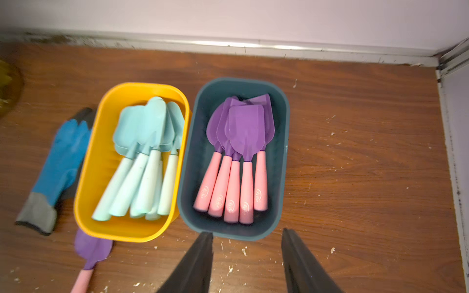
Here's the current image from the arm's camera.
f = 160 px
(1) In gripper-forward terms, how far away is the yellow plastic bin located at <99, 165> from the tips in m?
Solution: 0.191m
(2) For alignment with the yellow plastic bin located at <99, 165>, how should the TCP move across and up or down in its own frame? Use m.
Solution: left 0.265m, then down 0.074m
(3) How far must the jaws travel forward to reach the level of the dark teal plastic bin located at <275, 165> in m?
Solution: 0.202m
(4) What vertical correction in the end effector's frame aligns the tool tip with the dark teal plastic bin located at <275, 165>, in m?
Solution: down 0.079m
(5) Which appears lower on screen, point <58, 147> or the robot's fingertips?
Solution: the robot's fingertips
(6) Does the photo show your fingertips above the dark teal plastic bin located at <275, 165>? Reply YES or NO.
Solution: NO
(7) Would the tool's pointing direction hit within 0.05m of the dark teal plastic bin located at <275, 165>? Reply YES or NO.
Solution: NO
